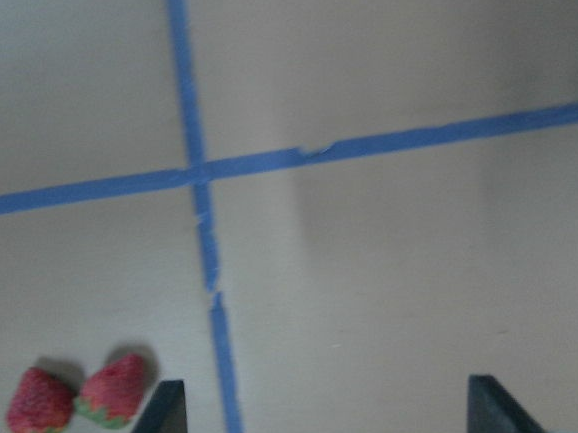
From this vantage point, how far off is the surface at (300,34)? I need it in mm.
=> The depth is 235 mm.
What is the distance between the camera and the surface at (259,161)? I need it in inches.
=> 9.5 in or so.
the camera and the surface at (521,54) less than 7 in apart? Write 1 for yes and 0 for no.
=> 0
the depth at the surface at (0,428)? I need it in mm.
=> Close to 260 mm.
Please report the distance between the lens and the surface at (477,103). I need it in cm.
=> 23.7 cm or so.
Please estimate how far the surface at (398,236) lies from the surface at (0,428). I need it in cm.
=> approx 24.8 cm
